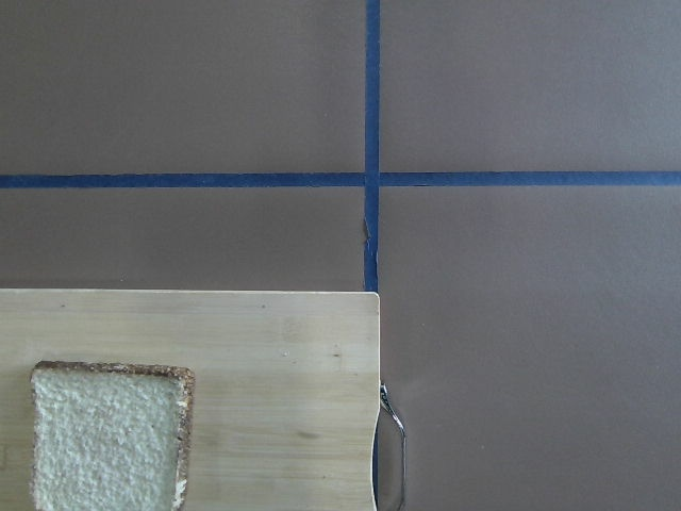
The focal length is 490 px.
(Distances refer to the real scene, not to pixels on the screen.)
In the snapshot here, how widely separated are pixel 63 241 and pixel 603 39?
0.418 m

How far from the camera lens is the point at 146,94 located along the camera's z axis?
36.3 cm

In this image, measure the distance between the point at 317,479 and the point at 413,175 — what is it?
8.78 inches

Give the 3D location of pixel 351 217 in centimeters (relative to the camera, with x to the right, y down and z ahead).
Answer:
(0.7, -2.6, 35.5)

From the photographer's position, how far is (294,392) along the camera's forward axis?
33.9 centimetres

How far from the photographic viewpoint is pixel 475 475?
347 mm

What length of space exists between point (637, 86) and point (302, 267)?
0.272 meters

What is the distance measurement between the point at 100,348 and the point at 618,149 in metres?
0.392

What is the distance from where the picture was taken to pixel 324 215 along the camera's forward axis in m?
0.356

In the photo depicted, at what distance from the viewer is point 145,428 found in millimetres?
338

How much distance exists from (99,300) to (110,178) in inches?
3.55

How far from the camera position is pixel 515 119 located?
352 millimetres

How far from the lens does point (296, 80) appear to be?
0.359 m

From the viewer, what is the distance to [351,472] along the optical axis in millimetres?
337

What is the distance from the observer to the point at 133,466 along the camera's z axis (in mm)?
340

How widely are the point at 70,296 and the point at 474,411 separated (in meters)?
0.296

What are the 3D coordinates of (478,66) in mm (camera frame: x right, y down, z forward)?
(98, -135, 354)

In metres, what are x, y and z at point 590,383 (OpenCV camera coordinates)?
(0.175, 0.091, 0.346)
